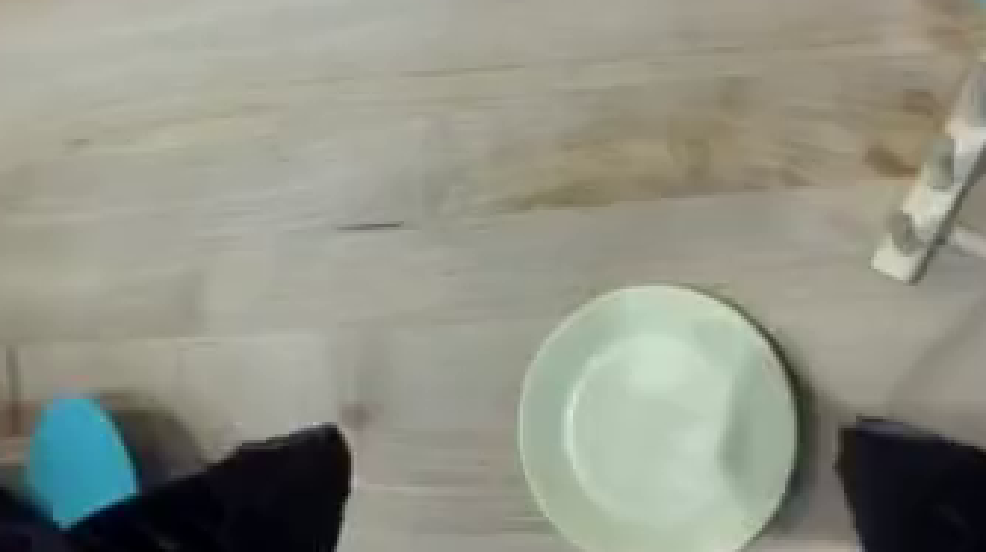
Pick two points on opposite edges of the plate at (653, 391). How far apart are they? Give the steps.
Physical size ≈ 11.3 cm
Edge pixels: (521, 430), (795, 430)
Size in the image = 795 - 521 = 274 px
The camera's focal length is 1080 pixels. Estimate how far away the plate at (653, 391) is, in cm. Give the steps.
Depth = focal length × physical size / size in the image = 1080 × 11.3 / 274 = 44.5 cm
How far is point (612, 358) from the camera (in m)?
0.437
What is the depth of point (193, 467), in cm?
51.3
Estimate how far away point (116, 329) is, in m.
0.529
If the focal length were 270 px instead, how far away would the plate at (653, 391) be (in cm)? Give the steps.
Depth = focal length × physical size / size in the image = 270 × 11.3 / 274 = 11.1 cm
